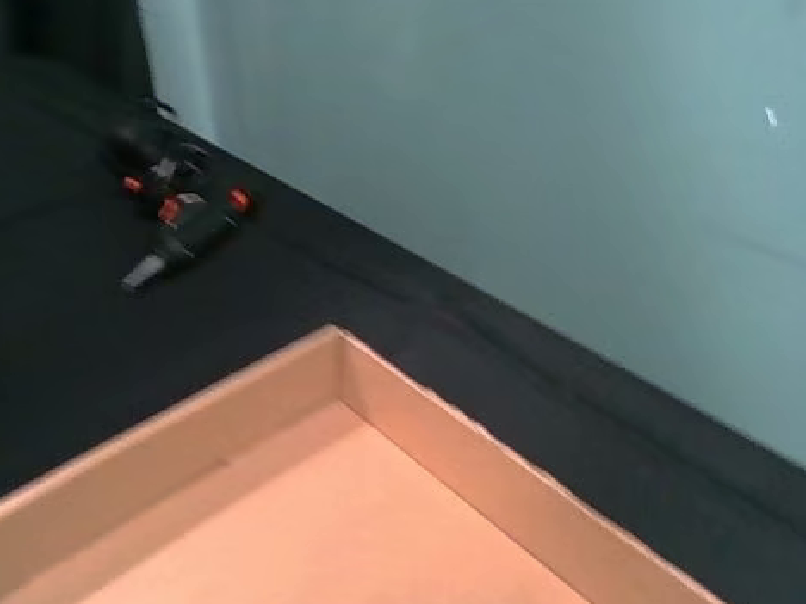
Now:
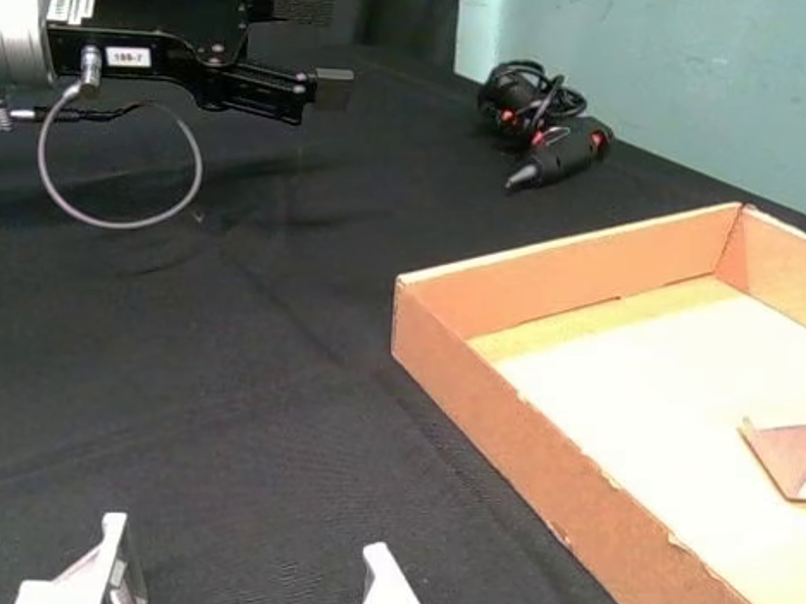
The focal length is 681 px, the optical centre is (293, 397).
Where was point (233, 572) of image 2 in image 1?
out of view
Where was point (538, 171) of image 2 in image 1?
[164, 261]
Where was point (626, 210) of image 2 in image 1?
[265, 299]
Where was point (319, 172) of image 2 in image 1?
out of view
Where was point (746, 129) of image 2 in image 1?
[438, 117]
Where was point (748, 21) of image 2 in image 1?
[418, 6]
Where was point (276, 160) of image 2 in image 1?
out of view
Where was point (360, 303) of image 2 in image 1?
out of view
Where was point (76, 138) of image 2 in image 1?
out of view
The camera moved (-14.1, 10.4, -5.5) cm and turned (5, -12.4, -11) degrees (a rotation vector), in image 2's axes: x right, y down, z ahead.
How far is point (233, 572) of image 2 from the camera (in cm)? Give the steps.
In image 1: out of view, so can't triangulate
Estimated depth ~ 21.9 cm
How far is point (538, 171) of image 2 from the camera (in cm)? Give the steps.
In image 1: (164, 261)
Lens distortion: small
Without the rotation = (164, 261) rotated by (-5, 12.4, 11) degrees = (335, 316)
Parallax in x = 335 - 538 = -203 px
Pixels from centre = 335 - 293 = 42 px
Depth = (focal length * move right - pixels from centre * move ahead) / parallax = (681 * (-14.1) - 42 * (-5.5)) / (-203) = (-9602.1 - (-231)) / (-203) = -9371.1 / (-203) = 46.2 cm
